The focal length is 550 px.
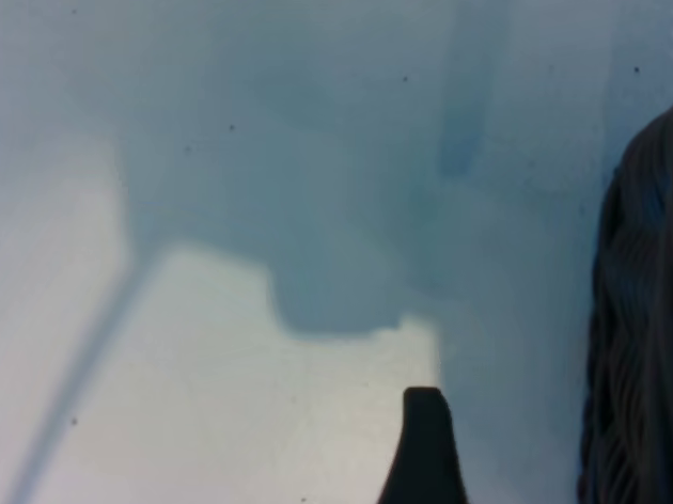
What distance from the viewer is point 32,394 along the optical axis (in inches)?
7.12

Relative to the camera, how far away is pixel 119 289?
6.87 inches

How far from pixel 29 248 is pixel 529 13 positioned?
0.166 metres

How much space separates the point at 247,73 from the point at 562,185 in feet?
0.324

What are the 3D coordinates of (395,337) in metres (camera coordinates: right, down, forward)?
(0.018, 0.027, 0.171)

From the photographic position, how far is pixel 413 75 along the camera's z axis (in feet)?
0.528

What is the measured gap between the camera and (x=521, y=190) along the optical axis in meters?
0.163

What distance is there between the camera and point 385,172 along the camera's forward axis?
16.5 centimetres

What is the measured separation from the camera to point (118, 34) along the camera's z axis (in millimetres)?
165

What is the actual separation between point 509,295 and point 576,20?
81 millimetres

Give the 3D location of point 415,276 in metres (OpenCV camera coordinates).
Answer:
(0.024, 0.007, 0.168)

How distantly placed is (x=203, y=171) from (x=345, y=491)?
0.362ft

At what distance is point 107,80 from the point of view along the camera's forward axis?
0.546 ft

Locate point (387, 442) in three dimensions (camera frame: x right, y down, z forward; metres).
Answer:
(0.016, 0.060, 0.176)

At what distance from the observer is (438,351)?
0.561ft

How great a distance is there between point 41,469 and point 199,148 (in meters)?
0.117

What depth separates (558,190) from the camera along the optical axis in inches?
6.38

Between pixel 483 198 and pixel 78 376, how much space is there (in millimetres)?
139
